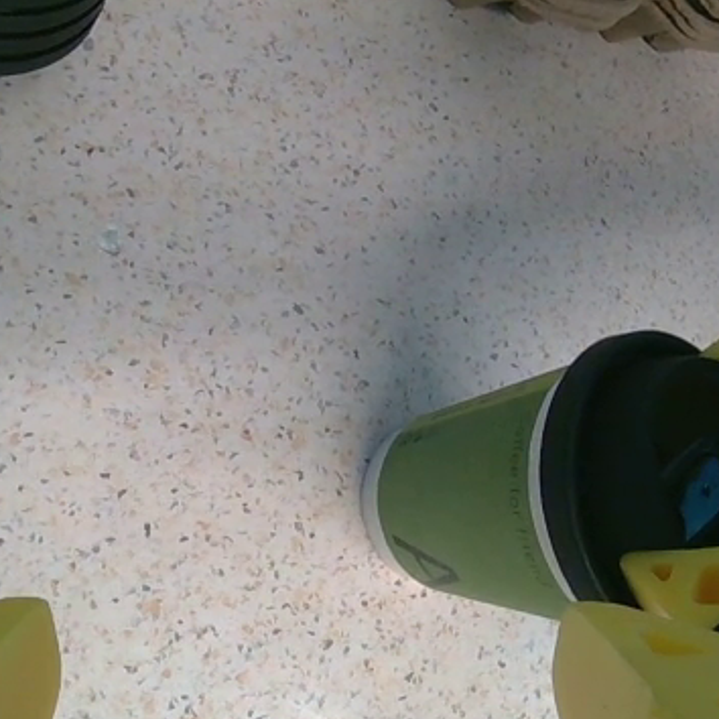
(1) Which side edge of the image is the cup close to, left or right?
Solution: right
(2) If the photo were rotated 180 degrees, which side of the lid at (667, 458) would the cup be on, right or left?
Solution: right
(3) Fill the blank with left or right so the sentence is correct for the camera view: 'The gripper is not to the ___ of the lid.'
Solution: right
